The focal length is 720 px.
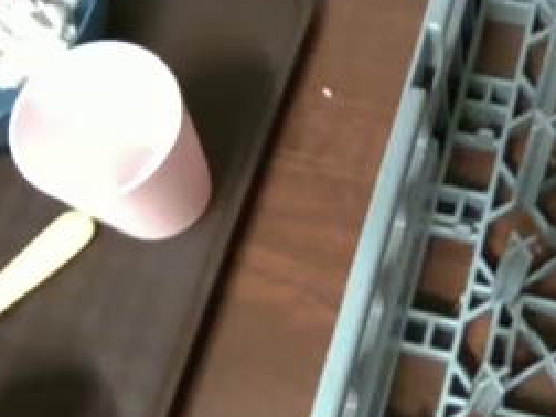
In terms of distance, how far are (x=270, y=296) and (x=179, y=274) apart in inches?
1.97

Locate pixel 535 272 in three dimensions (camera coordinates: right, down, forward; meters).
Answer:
(0.123, 0.030, 0.328)

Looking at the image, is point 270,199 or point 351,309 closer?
point 351,309

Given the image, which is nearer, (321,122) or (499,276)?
(499,276)

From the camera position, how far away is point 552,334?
12.63 inches

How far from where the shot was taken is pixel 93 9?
408 mm

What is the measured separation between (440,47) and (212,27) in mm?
179

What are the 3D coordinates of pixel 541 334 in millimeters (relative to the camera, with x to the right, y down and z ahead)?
(125, 59, 322)

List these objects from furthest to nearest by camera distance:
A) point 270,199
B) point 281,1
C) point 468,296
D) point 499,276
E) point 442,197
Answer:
point 281,1
point 270,199
point 442,197
point 468,296
point 499,276

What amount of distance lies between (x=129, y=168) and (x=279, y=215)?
8.0cm

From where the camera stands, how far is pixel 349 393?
0.27 metres

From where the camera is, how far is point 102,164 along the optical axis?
0.37m

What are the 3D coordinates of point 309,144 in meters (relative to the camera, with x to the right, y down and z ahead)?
(0.019, -0.035, 0.400)

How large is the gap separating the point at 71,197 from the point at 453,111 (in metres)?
0.19

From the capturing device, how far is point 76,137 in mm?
351

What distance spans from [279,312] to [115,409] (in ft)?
0.30

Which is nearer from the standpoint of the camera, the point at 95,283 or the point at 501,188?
the point at 501,188

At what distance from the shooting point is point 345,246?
37.3 cm

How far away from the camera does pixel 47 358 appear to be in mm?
383

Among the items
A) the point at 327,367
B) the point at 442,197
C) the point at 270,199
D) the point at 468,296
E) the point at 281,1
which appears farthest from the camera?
the point at 281,1

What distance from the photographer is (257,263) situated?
14.95 inches

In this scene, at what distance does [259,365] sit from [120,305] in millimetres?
81

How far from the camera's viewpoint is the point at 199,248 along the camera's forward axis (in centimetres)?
38.9
